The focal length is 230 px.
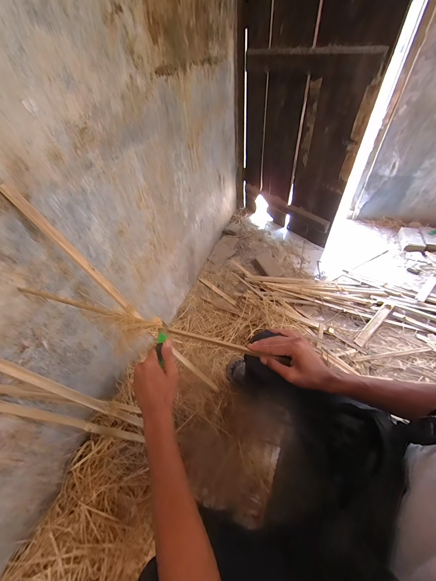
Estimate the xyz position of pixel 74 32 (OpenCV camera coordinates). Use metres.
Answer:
(-0.314, -0.562, 0.494)

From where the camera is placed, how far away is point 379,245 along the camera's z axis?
167.9 centimetres

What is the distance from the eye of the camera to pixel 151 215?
0.877 meters

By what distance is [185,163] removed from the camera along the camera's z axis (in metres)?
1.034

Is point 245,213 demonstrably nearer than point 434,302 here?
No

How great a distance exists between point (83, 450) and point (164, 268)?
0.713 m

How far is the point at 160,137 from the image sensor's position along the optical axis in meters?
0.829

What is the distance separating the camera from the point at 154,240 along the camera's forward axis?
0.924 metres

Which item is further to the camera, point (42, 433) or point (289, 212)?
point (289, 212)

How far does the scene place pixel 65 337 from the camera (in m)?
0.623

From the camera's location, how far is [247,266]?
1.445 meters

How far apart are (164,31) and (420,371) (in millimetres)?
1570

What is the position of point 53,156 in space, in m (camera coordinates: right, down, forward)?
(-0.365, -0.298, 0.503)

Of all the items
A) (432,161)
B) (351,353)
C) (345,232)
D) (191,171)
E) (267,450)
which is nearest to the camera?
(267,450)

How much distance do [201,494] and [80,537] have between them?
35.7 cm

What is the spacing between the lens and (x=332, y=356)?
3.221ft

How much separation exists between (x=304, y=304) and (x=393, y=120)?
1.376 m

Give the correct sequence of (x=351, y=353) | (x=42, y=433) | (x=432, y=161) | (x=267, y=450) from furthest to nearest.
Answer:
(x=432, y=161)
(x=351, y=353)
(x=267, y=450)
(x=42, y=433)

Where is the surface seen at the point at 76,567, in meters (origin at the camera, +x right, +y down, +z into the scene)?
(-0.391, 0.766, 0.626)

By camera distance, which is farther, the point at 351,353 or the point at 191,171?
the point at 191,171

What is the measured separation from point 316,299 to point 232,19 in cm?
148.2

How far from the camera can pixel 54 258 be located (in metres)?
0.550

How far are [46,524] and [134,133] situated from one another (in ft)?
3.862
